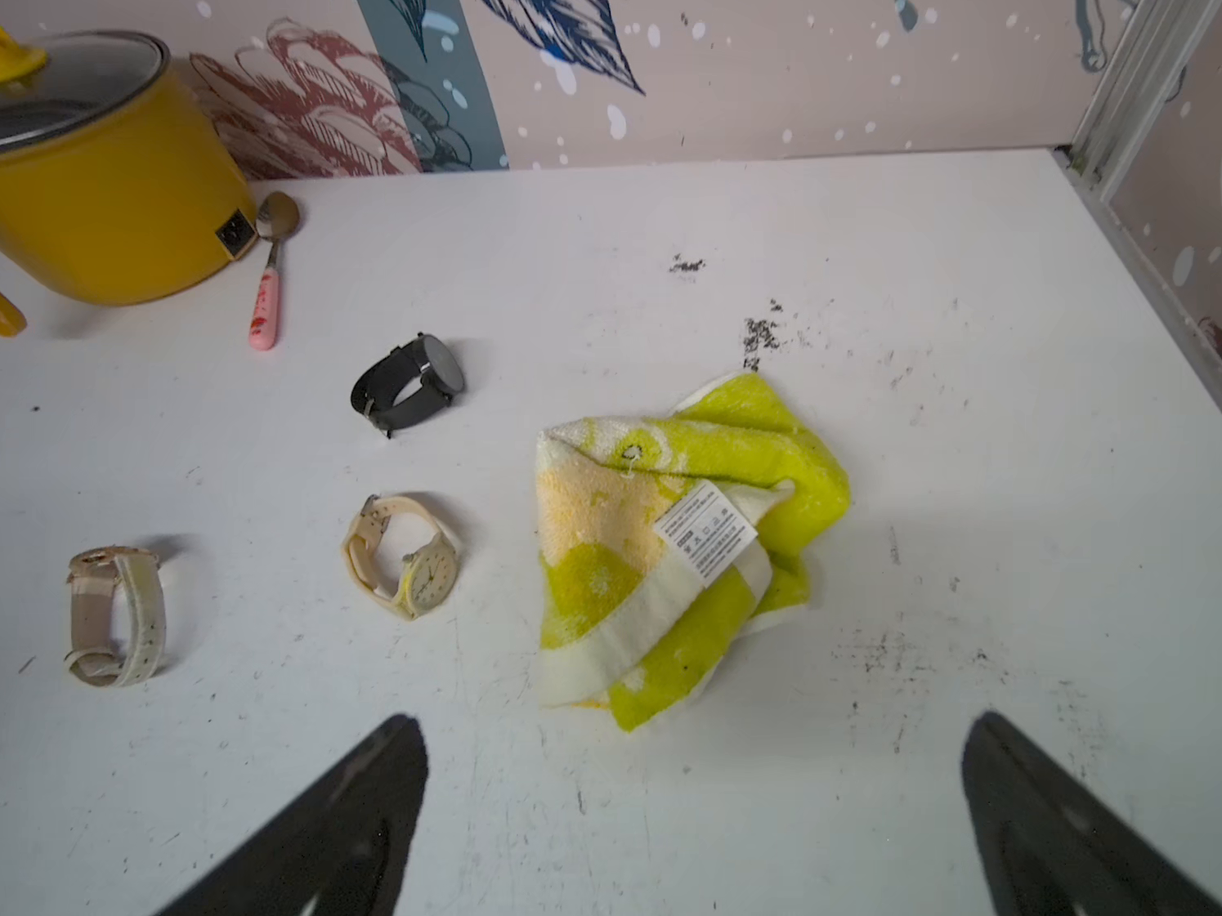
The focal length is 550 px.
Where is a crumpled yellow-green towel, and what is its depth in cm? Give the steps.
Pixel: (677, 537)
Edges: (644, 418), (716, 665)
Size in the image = sqrt((716 - 644)^2 + (665 - 418)^2) = 257 px
Real size ≈ 10.6 cm
Distance = focal length * real size / size in the image = 550 * 10.6 / 257 = 22.7 cm
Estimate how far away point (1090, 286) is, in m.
0.41
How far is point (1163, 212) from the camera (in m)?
0.47
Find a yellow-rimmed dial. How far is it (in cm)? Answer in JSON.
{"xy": [422, 576], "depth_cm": 27.6}
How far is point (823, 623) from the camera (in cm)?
27.9
